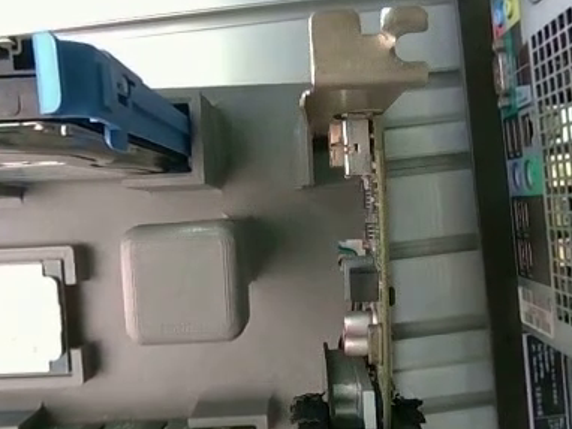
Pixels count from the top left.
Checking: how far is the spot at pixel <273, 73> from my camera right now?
About 28.4 centimetres.

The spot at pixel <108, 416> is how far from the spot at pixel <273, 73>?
About 18.2 centimetres.

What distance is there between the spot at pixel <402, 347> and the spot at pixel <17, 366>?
About 17.9 centimetres.

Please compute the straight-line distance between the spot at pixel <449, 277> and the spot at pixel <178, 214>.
About 13.3 centimetres.

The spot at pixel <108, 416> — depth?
About 28.4 centimetres.

